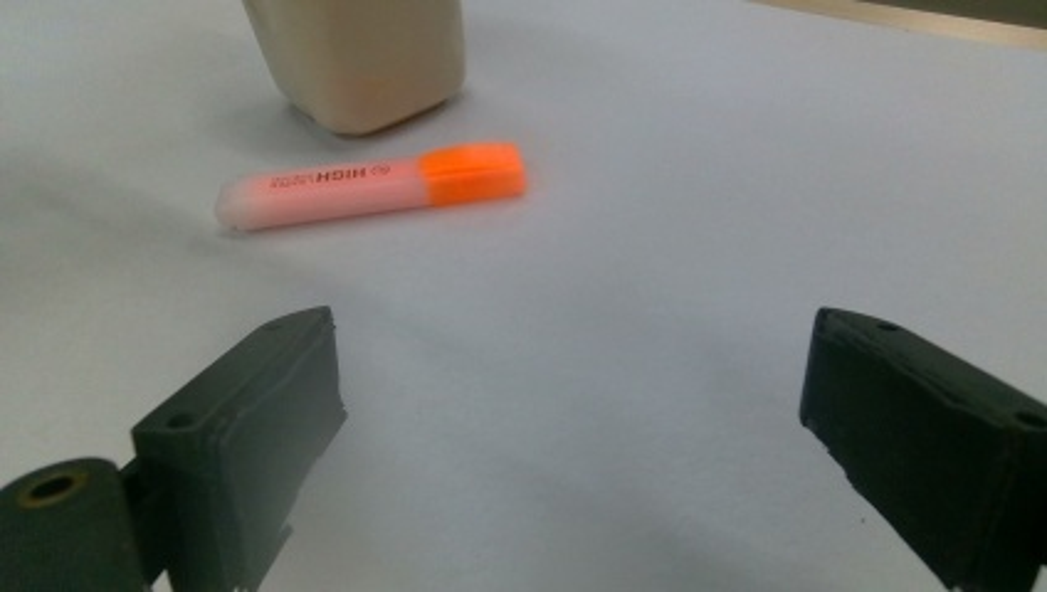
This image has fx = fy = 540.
In standard image coordinates, is the x value of the cup less than half the image width?
A. yes
B. no
Answer:
A. yes
If this photo were flipped top-to-bottom, on which side of centre would the cup be: right or left?
A. left
B. right
Answer:
A. left
